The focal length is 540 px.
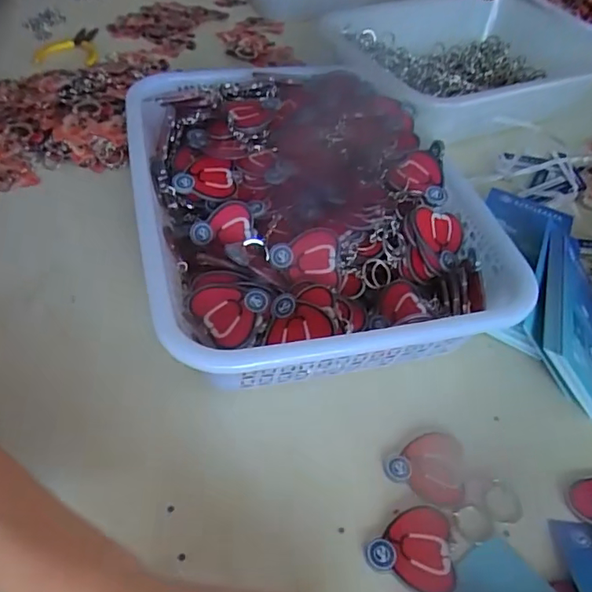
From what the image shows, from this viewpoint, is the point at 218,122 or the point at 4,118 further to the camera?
the point at 4,118

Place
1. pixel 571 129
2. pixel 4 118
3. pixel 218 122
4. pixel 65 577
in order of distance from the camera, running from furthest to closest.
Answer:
pixel 571 129
pixel 4 118
pixel 218 122
pixel 65 577

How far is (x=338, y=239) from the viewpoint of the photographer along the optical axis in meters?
0.422

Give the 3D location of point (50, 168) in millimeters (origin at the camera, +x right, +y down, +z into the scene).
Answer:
(-254, -132, 555)

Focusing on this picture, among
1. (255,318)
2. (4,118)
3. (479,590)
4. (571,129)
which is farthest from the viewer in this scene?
(571,129)

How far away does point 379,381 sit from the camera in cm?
40.9

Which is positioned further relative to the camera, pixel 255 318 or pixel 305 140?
pixel 305 140

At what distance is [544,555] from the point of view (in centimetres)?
33.7

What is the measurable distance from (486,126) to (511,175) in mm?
66

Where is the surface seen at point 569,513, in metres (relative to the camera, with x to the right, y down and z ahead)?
(0.177, 0.141, 0.359)

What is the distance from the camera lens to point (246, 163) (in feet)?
1.502

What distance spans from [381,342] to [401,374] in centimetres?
8.7

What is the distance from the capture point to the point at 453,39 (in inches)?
33.10

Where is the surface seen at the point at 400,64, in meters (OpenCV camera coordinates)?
(0.135, -0.297, 0.698)

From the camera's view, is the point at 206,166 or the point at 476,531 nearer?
the point at 476,531

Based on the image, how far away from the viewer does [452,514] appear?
1.143ft

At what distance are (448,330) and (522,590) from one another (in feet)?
0.503

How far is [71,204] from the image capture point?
530mm

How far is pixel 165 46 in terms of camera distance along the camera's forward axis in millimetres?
762

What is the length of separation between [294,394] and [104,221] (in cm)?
25.7

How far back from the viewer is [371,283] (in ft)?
1.378

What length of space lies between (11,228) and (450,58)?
0.628m

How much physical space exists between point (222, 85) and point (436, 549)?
0.442 m
